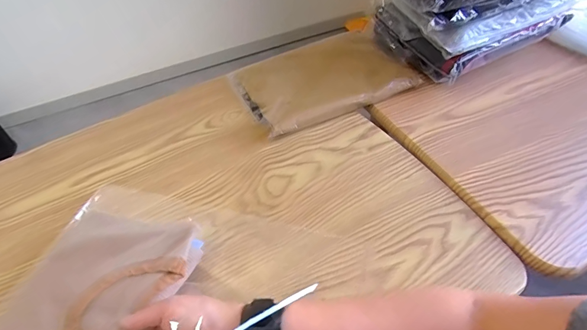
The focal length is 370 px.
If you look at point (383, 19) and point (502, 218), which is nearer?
point (502, 218)

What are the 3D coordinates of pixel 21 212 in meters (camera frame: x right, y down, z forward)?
(-0.386, 0.068, 0.531)

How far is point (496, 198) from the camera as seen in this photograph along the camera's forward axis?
0.478m

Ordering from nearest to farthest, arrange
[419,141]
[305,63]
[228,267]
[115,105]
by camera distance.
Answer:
[228,267] → [419,141] → [305,63] → [115,105]

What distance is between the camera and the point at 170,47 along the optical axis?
1511mm

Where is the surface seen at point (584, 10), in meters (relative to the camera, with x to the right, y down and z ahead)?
(0.557, -0.295, 0.714)

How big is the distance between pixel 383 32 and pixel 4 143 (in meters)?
1.893

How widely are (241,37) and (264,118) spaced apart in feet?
3.117

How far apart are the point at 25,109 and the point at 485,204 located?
2084 millimetres

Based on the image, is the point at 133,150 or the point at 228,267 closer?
the point at 228,267

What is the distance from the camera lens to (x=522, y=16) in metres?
0.595

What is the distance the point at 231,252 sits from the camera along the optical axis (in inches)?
17.80

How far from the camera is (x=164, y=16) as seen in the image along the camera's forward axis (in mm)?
1429

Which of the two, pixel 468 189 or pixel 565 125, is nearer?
pixel 468 189

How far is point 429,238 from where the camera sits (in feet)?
1.479

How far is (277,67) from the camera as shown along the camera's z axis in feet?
2.244

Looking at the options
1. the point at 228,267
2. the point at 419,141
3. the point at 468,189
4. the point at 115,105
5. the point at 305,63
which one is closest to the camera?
the point at 228,267

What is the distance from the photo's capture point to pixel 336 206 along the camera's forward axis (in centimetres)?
49.1

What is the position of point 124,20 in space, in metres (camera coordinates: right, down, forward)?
(-0.665, -0.570, 1.472)

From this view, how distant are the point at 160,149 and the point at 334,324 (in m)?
0.409

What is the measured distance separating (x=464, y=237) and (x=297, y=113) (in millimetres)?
301

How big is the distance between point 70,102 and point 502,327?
79.83 inches

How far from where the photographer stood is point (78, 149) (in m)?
0.641
